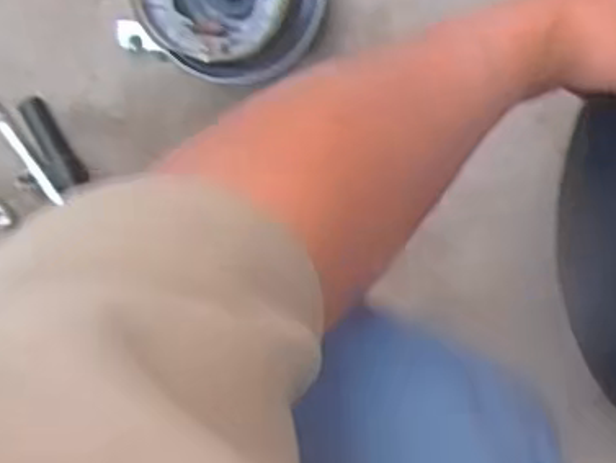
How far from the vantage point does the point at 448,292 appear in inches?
24.92

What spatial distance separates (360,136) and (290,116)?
30 millimetres

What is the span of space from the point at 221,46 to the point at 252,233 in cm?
37.1

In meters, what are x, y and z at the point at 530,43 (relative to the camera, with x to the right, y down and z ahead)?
(0.092, -0.078, 0.373)

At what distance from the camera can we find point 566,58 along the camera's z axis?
0.394 metres

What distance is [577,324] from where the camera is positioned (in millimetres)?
525

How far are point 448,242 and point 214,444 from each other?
437 mm

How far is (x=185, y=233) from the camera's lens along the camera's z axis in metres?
0.231

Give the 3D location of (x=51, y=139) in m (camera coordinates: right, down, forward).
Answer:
(-0.169, -0.065, 0.683)

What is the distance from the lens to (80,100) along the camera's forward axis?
2.219 ft

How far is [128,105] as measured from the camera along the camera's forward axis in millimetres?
665

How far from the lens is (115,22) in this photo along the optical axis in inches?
25.80

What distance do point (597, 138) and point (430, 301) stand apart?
0.199m

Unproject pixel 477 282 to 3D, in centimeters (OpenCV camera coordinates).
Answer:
(11.7, 3.5, 63.5)

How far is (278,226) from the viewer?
0.850 ft

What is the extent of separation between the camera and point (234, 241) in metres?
0.243
